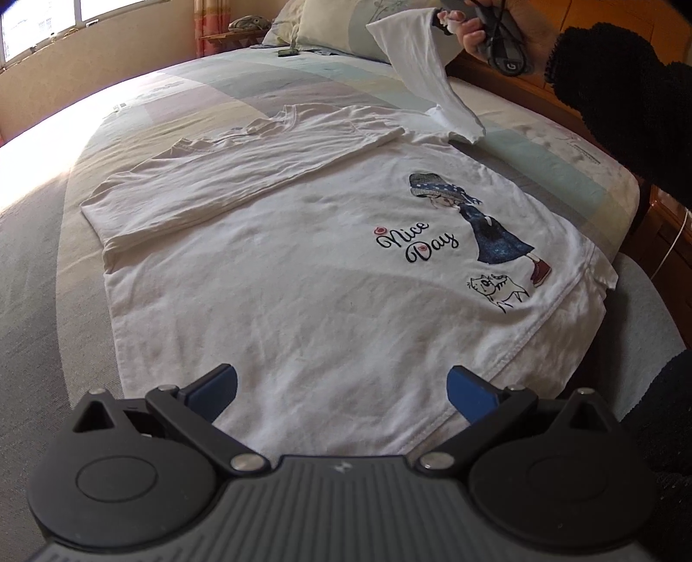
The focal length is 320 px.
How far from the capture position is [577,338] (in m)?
0.231

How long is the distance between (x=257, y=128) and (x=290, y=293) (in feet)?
1.066

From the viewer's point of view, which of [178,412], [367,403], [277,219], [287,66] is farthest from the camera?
[287,66]

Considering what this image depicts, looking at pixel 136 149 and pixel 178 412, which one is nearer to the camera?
pixel 178 412

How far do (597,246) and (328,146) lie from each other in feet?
1.232

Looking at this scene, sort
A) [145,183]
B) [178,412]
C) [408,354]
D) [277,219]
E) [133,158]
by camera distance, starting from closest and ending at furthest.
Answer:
[178,412], [408,354], [277,219], [145,183], [133,158]

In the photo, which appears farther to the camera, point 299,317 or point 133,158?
point 133,158

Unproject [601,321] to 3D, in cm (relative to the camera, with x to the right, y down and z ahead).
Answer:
(26.5, 3.0, 25.1)

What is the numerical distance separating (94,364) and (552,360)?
352mm

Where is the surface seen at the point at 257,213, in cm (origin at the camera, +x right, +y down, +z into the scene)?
(-8.1, -7.4, 29.2)

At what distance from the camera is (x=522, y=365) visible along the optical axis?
207 mm

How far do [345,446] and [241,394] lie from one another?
0.069 meters

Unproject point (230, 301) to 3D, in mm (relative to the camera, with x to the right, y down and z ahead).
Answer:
(-82, 7, 226)

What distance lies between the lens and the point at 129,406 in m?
0.080

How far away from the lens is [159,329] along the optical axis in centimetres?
20.4

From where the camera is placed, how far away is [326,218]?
291mm

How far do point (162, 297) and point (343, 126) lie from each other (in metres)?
0.355

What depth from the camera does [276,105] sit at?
49.9 centimetres

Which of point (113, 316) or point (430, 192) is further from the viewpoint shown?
point (430, 192)

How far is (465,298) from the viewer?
237 mm

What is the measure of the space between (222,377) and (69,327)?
19.1cm

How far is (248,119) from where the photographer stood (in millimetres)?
458

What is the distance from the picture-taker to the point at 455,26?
230 mm
